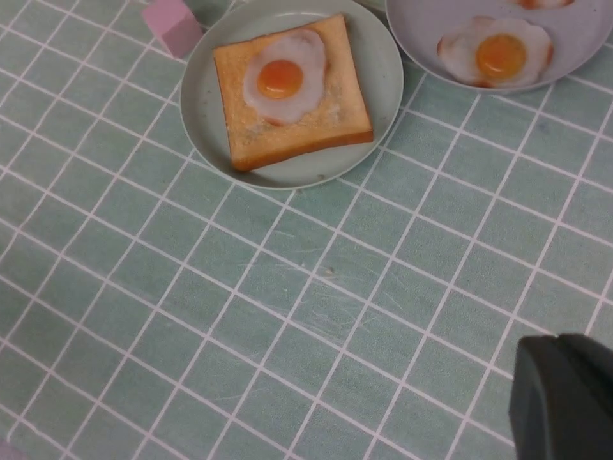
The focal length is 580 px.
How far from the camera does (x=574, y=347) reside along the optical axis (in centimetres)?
10.1

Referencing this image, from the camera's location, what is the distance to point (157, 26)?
0.515 metres

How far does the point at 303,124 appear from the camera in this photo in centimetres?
46.8

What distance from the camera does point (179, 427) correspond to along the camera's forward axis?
426 mm

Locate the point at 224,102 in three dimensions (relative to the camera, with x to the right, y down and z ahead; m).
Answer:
(-0.069, -0.108, 0.495)

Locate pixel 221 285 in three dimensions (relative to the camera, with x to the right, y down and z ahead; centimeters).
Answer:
(-6.7, 4.4, 46.0)

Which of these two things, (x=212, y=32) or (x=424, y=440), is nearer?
(x=424, y=440)

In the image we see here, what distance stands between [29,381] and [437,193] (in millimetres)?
352

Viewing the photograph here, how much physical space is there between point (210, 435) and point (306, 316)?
0.360 ft

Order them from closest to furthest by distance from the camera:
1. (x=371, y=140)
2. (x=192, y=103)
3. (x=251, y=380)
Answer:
1. (x=251, y=380)
2. (x=371, y=140)
3. (x=192, y=103)

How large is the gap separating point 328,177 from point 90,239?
0.206 m

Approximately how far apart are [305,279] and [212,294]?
0.075 meters

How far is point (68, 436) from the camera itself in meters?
0.438

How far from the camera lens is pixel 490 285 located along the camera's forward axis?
1.392 feet

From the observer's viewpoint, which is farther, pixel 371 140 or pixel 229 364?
pixel 371 140

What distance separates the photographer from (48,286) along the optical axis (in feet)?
1.587

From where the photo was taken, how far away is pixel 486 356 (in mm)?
408

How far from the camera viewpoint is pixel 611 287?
41.0 centimetres

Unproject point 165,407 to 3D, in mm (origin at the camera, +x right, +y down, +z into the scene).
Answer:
(-105, 132, 434)

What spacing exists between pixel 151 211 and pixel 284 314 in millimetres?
148

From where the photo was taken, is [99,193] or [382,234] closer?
[382,234]

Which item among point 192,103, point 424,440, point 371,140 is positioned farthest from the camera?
point 192,103
